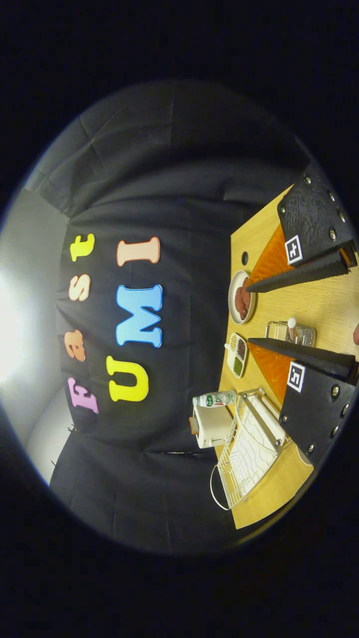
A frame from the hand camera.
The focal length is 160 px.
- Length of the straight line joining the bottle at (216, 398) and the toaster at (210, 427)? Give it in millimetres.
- around 118 mm
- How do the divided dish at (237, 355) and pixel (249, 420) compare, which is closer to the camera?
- pixel (249, 420)
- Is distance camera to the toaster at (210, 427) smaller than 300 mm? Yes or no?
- no
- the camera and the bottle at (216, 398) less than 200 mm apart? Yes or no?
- no
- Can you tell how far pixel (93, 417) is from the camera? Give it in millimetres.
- around 826 mm
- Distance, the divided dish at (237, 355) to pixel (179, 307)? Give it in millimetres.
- around 440 mm
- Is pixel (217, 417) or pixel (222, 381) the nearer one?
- pixel (217, 417)
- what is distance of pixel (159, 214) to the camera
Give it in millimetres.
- around 800 mm
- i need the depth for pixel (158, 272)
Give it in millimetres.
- around 860 mm
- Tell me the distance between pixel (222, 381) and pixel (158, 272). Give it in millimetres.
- around 690 mm
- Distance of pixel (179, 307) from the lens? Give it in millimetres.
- around 878 mm
